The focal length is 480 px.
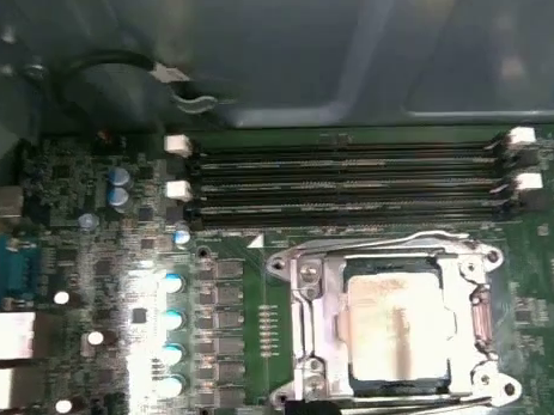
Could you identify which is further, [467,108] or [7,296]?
[467,108]

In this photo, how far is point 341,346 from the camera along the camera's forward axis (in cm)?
18.9

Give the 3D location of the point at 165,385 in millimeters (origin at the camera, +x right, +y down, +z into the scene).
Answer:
(-44, 70, 182)

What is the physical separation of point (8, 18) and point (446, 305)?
18.5 cm

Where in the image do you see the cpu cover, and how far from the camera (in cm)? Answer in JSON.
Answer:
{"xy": [309, 325], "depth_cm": 19.3}

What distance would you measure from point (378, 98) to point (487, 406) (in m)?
0.135

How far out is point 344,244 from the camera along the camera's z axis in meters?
0.204

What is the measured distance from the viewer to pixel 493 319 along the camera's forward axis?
0.199 metres

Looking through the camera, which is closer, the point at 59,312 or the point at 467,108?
the point at 59,312

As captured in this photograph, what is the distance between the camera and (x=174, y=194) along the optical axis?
192mm

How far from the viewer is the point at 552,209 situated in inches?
8.39

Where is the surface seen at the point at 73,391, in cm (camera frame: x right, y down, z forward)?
(-8.3, 7.5, 18.7)

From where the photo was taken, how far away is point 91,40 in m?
0.158

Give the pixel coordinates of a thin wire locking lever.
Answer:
[376, 240]

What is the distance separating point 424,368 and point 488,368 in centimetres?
2.8

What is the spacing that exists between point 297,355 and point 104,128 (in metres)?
0.129

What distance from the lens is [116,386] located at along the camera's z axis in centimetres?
18.9

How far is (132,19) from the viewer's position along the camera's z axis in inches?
6.01

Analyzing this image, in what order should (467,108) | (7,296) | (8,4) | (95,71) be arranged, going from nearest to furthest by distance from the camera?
1. (8,4)
2. (95,71)
3. (7,296)
4. (467,108)
